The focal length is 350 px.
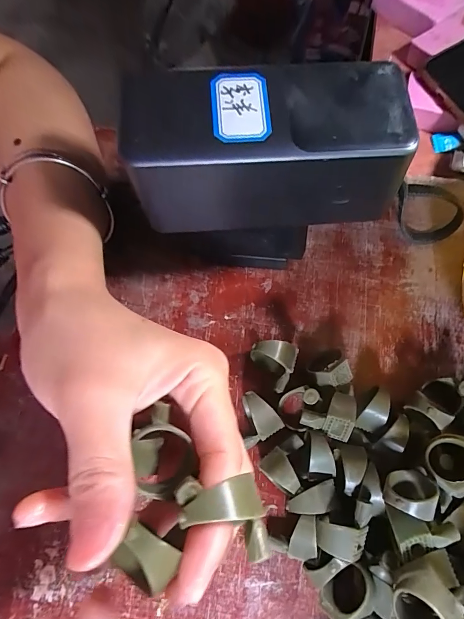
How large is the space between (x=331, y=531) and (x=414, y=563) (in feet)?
0.13

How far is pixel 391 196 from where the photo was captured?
175 mm

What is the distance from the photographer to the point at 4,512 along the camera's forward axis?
19.8 cm

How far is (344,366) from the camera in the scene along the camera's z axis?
0.19 metres

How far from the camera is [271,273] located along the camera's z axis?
9.60 inches

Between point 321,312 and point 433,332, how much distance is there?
2.93 inches

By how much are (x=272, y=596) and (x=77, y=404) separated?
0.15m

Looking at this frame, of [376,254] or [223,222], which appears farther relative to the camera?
[376,254]

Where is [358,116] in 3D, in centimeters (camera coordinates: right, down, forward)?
(5.7, -8.1, 15.9)

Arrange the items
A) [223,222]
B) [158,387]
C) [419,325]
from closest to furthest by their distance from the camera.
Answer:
[158,387] < [223,222] < [419,325]

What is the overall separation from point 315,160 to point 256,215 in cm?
4.3

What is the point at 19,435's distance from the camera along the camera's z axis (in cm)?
21.5

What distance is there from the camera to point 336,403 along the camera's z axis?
17.8 centimetres

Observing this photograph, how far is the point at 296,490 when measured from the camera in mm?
166

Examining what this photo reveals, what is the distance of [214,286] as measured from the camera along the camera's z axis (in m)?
0.25

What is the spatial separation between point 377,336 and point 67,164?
0.20 m

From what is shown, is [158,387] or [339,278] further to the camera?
[339,278]

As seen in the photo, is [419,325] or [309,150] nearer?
[309,150]

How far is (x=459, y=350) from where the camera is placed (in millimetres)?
206

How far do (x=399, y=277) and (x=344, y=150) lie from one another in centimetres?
11.4

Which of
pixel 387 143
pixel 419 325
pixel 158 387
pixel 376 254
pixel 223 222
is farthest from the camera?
pixel 376 254

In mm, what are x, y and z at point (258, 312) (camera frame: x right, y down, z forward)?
(21, 4, 233)

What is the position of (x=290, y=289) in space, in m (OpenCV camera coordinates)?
(0.043, -0.012, 0.238)
